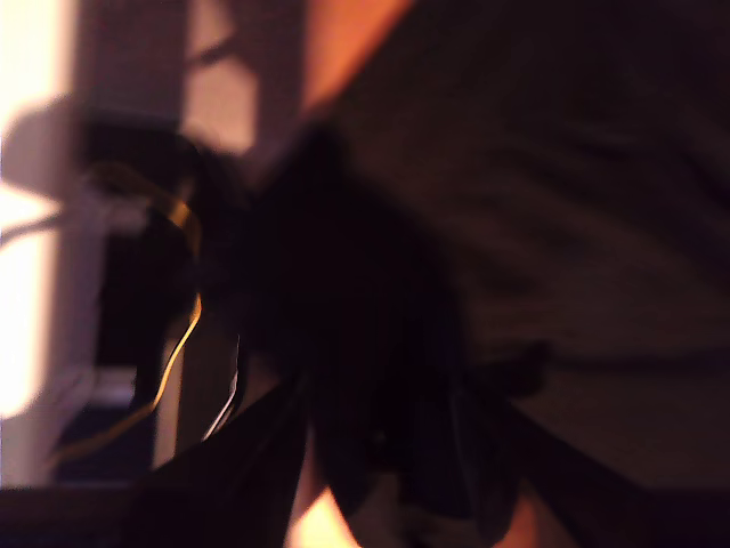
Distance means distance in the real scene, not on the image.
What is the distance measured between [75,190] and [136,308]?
0.131 feet

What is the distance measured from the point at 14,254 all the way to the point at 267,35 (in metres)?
0.103

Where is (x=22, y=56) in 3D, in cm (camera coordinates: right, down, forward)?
(-10.3, -6.4, 15.3)

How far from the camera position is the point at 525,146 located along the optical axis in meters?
0.184

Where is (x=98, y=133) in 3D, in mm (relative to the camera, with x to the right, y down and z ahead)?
(-85, -44, 162)

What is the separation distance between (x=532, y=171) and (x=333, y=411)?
0.108 metres

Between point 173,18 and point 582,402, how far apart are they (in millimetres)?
188

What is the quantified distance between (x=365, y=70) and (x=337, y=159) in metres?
0.033

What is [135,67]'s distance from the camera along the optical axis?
16.5 centimetres

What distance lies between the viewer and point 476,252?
179 mm

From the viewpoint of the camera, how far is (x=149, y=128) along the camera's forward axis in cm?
16.5

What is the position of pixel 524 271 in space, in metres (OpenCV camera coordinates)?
(0.053, -0.001, 0.181)

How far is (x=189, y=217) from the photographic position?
0.166m

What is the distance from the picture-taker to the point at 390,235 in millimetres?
176

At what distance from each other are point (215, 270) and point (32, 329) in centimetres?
5.3

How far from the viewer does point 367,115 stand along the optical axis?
6.97 inches

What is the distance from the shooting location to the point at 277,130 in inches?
6.79

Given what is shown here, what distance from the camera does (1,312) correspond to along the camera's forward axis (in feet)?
0.481
